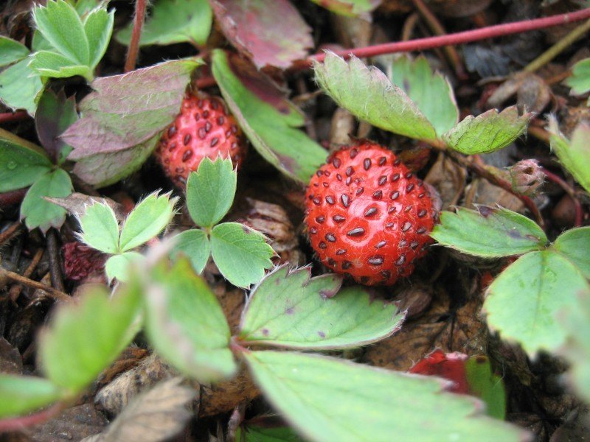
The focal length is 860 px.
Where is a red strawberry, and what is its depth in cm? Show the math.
Position in the image: (369, 214)
Endpoints: (344, 148), (394, 282)
Span in pixels = √((394 - 344)² + (282 - 148)²) = 143 px
Actual span ≈ 1.5 cm
Depth = focal length × actual span / span in pixels = 860 × 1.5 / 143 = 9.0 cm
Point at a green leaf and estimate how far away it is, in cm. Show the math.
Position in the image: (314, 313)
Endpoints: (245, 309), (403, 319)
Span in pixels = √((403 - 245)² + (319 - 309)²) = 158 px
Actual span ≈ 1.6 cm
Depth = focal length × actual span / span in pixels = 860 × 1.6 / 158 = 8.7 cm
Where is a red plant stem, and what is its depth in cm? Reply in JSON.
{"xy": [570, 194], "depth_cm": 10.0}
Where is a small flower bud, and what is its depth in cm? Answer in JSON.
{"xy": [526, 177], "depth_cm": 8.8}
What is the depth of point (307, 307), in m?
0.09
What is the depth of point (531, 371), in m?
0.09
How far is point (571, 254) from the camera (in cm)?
8.4
